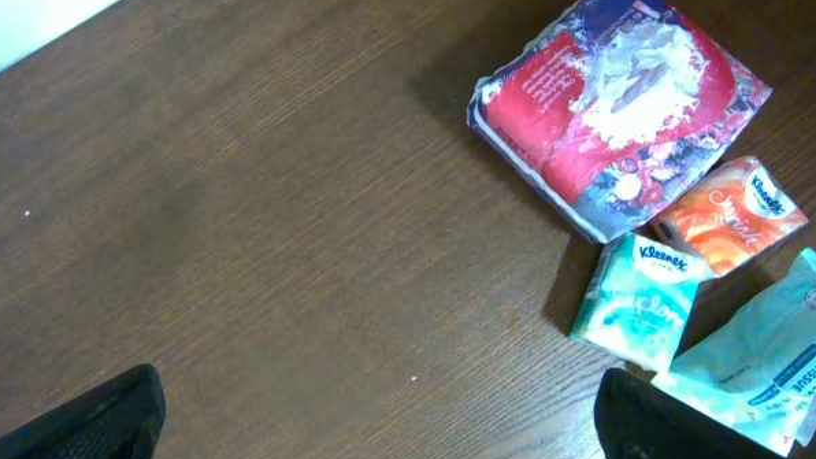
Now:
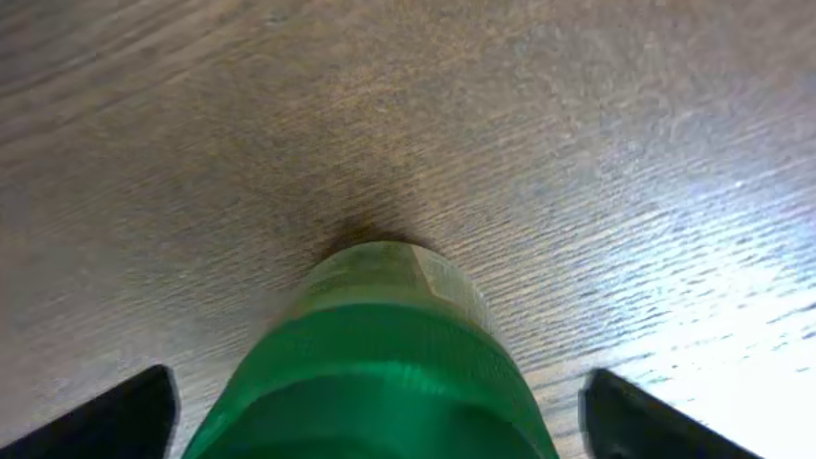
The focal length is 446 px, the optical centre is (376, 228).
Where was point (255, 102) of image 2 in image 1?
out of view
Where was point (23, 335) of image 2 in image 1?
out of view
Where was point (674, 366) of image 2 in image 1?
out of view
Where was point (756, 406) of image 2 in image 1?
out of view
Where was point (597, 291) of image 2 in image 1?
out of view
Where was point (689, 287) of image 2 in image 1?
out of view
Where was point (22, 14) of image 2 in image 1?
out of view
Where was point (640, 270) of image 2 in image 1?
out of view
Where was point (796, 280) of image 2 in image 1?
out of view
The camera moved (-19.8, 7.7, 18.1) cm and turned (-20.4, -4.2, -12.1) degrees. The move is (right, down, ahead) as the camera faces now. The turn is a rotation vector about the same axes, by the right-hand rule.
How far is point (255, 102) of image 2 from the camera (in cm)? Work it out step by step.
Same point in image 1: out of view, so can't triangulate
Estimated depth ≈ 14.1 cm
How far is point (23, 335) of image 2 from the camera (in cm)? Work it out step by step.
Same point in image 1: out of view, so can't triangulate
Estimated depth ≈ 16.0 cm
